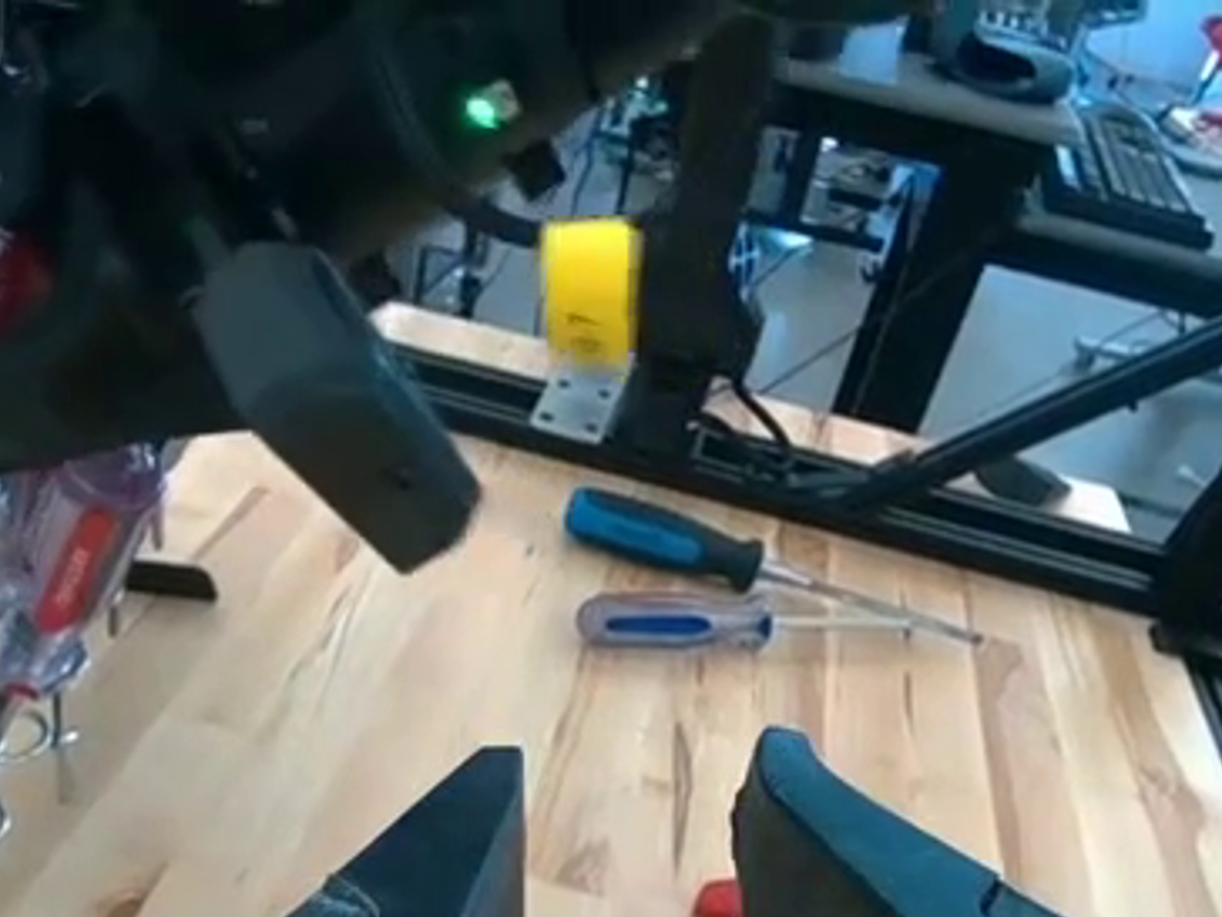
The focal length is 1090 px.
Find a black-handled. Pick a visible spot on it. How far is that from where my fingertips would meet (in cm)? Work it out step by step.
Where the fingertips would meet: pixel (629, 805), depth ≈ 11.0 cm
Black-handled: pixel (649, 535), depth ≈ 64.7 cm
Forward = object depth - fingertip depth = 64.7 - 11.0 = 53.7 cm
Right of the fingertips ≈ 6.2 cm
Down from the fingertips ≈ -6.6 cm
Straight-line distance = sqrt(forward^2 + right^2 + down^2) = sqrt(53.7^2 + 6.2^2 + (-6.6)^2) = 54.5 cm
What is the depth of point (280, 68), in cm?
19.3
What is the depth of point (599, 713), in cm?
55.3
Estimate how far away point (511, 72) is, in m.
0.20
